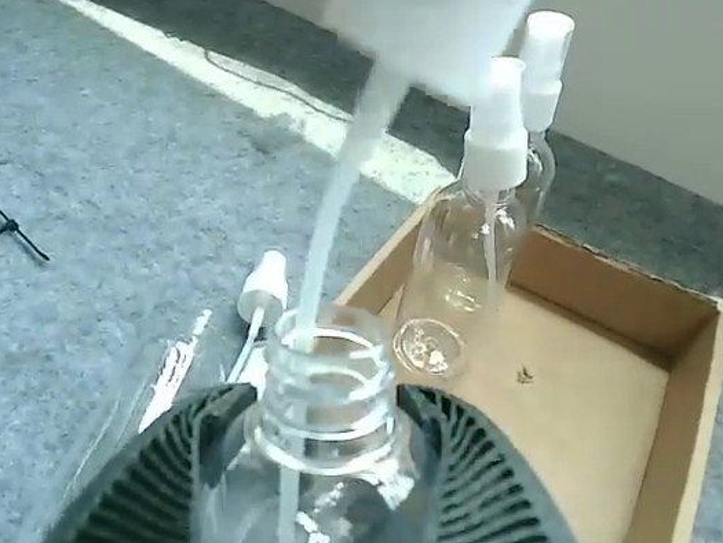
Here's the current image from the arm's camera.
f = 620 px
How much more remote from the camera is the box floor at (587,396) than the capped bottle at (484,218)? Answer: Something like 6.4 cm.
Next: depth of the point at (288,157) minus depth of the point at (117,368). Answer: 12.8 cm, approximately.
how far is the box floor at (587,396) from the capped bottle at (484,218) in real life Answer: Looks like 11.8 cm.
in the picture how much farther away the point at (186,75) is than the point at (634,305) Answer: Roughly 14.5 cm farther from the camera.
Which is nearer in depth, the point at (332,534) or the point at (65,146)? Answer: The point at (332,534) sits closer.
